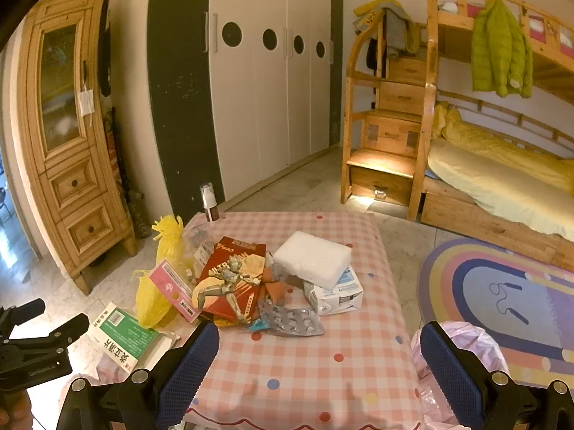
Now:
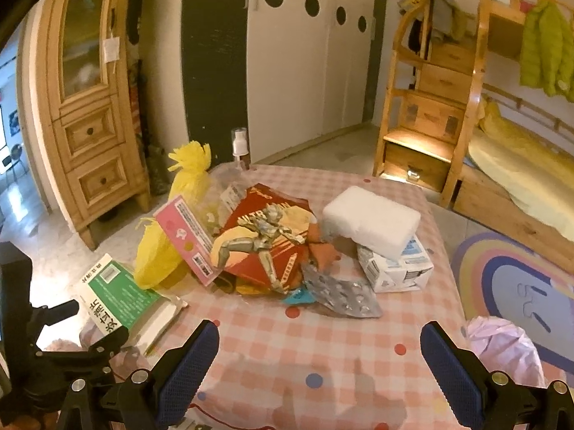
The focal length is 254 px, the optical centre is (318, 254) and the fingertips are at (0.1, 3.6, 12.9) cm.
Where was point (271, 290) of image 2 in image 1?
[239, 321]
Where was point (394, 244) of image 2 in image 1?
[326, 278]
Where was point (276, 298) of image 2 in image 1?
[243, 327]
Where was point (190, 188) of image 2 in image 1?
[171, 253]
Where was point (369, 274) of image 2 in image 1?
[312, 302]
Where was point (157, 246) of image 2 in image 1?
[153, 297]
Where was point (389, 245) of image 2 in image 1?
[322, 279]
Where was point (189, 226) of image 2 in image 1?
[174, 280]
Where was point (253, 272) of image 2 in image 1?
[223, 310]
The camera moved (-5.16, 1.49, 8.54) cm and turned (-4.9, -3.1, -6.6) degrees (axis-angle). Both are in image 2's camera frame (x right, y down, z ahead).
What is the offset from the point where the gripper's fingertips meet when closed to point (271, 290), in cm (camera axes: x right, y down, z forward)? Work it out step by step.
In image 1: (239, 321)
Lens distortion: too large to triangulate
Estimated depth ≈ 26.1 cm
Right of the camera = (x - centre x) * depth / focal length = (271 - 318) * 26.1 / 254 = -4.8 cm
Down from the camera = (y - centre y) * depth / focal length = (290 - 254) * 26.1 / 254 = 3.7 cm
Offset = (right, down, depth) - fingertips = (-4.8, 3.7, 26.1) - (0.1, 3.6, 12.9) = (-4.9, 0.1, 13.2) cm
If I closed now, would that point be between the fingertips? no
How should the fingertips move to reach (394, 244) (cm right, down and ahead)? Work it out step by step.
In image 1: (326, 278)
Lens distortion: small
With the camera's turn undone = (326, 278) rotated by (4.9, 3.1, 6.6) degrees = (338, 258)
Parallax in x = 338 - 394 = -56 px
Pixels from centre = 338 - 318 = 20 px
Depth = (focal length * move right - pixels from centre * move ahead) / parallax = (254 * (-5.16) - 20 * 8.54) / (-56) = (-1310.64 - 170.8) / (-56) = -1481.44 / (-56) = 26.5 cm
Right of the camera ≈ 8.2 cm
Down from the camera ≈ -1.1 cm
Offset = (right, down, depth) - fingertips = (8.2, -1.1, 26.5) - (0.1, 3.6, 12.9) = (8.1, -4.7, 13.6) cm
If I closed now, would that point be between the fingertips? no
